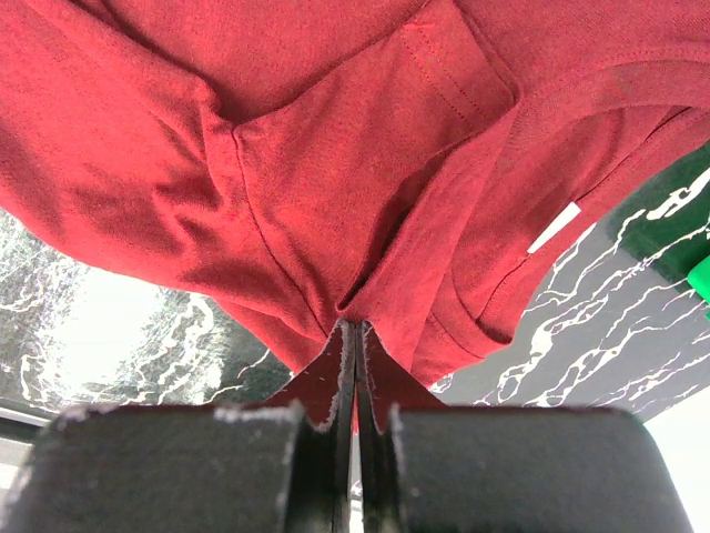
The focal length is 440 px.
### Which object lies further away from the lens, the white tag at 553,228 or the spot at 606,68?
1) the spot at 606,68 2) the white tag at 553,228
2

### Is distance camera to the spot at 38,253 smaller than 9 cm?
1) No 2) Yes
1

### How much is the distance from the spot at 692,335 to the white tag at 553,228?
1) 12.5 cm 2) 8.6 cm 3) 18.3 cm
3

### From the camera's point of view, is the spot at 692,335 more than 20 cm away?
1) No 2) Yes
2

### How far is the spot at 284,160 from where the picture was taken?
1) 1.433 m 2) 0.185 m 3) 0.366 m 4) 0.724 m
2

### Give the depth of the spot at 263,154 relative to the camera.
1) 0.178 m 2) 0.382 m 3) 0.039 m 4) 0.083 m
1

